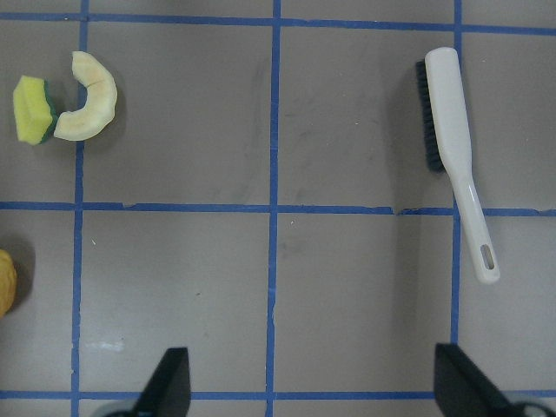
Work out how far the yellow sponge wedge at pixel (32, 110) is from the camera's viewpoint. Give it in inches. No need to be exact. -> Roughly 18 in from the viewpoint.
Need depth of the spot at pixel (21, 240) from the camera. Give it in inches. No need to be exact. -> Around 20 in.
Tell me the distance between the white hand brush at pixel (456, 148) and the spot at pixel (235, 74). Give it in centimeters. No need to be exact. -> Just about 28 cm.
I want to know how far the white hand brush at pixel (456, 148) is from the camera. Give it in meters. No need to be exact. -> Approximately 0.46 m.
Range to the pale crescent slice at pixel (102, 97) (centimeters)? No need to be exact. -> The pale crescent slice at pixel (102, 97) sits about 48 cm away.
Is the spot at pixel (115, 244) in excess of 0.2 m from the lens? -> yes
